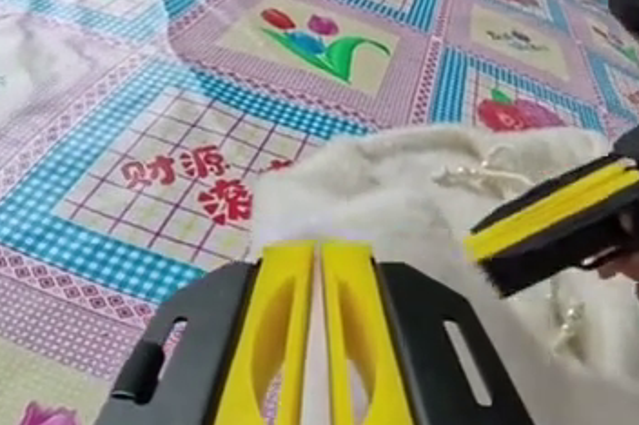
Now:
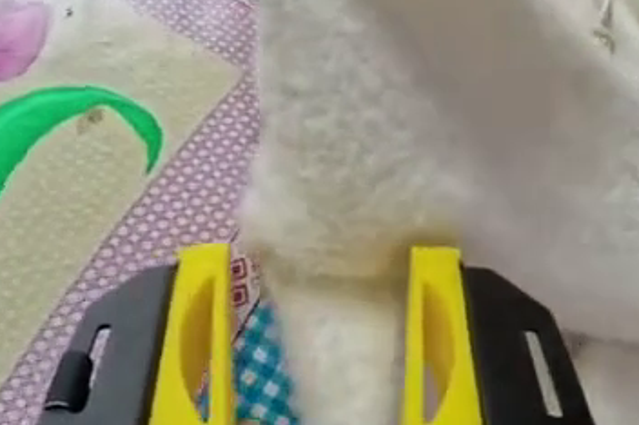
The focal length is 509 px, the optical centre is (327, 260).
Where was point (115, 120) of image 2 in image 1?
out of view
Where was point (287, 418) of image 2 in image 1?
out of view
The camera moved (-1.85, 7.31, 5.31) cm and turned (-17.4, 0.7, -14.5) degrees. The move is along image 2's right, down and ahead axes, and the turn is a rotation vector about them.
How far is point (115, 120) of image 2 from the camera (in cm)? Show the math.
Match in image 1: out of view, so can't triangulate
Depth by eye ~ 17.3 cm
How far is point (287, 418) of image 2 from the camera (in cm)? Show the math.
Match in image 1: out of view, so can't triangulate
Depth by eye ~ 16.4 cm
